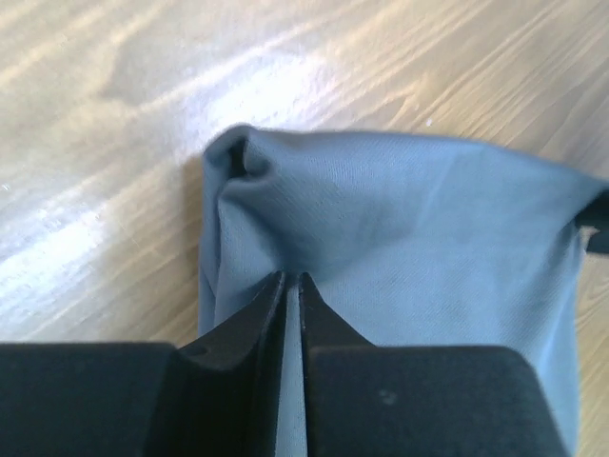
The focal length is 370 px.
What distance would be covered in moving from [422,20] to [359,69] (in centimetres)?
4.8

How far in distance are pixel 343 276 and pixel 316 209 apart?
4.2 centimetres

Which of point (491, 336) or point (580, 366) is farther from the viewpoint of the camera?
point (580, 366)

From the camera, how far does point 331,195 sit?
14.7cm

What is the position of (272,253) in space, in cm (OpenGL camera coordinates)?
(-1.4, -0.8, -15.3)

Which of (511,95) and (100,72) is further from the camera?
(511,95)

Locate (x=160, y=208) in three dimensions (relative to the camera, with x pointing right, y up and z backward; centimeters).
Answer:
(-5.9, 1.0, -15.1)

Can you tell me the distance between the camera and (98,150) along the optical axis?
0.459 feet

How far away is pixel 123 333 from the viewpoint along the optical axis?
149 mm

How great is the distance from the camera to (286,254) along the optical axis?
0.154m

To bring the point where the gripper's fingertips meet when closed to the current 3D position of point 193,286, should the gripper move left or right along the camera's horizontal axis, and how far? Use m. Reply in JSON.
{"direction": "left", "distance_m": 0.042}

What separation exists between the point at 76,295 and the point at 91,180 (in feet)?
0.146

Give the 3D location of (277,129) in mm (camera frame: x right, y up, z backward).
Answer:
(-13, 47, -167)

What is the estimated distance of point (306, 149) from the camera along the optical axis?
147mm

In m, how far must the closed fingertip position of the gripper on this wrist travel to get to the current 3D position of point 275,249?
0.014

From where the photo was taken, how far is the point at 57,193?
13.6 cm

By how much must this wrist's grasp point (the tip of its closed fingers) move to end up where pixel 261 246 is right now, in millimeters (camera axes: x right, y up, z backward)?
(-12, 14, -1)

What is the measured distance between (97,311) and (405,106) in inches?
6.78

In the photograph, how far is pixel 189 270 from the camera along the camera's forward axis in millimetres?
158

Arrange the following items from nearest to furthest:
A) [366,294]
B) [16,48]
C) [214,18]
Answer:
[16,48] → [214,18] → [366,294]

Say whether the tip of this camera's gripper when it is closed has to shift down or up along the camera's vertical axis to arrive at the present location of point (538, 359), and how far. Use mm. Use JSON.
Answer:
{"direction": "down", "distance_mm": 59}

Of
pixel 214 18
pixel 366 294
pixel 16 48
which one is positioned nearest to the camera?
pixel 16 48

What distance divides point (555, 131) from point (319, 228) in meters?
0.195

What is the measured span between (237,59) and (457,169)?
0.380 feet

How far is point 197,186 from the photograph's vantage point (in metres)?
0.156

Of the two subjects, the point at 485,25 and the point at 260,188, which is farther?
the point at 485,25

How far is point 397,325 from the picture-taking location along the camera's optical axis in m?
0.188
